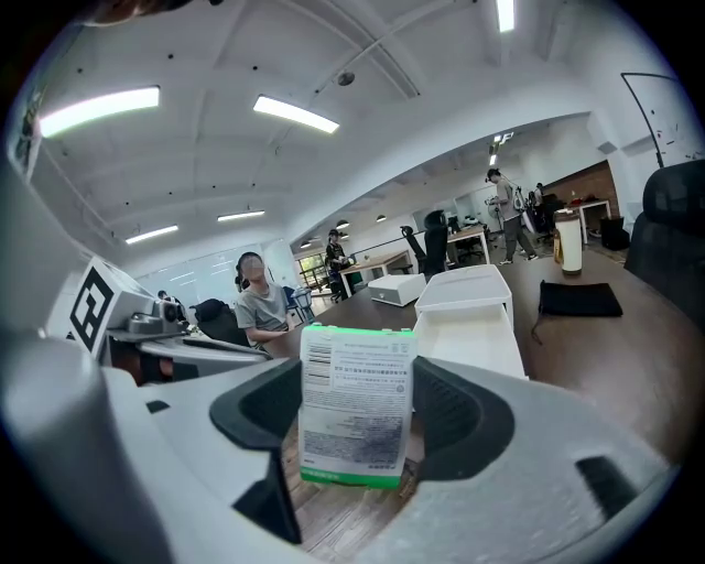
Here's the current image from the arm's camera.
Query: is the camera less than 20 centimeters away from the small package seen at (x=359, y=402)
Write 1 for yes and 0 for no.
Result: 1
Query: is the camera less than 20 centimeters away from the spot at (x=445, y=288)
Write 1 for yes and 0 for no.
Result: 0
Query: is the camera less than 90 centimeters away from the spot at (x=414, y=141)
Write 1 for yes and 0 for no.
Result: 0
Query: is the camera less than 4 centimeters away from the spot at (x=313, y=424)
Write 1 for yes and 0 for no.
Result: 0
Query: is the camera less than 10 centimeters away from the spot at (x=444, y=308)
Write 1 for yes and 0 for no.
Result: 0
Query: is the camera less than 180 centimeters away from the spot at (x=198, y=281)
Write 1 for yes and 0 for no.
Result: 0
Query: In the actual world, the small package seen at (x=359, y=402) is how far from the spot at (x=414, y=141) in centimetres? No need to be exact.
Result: Around 340 centimeters.
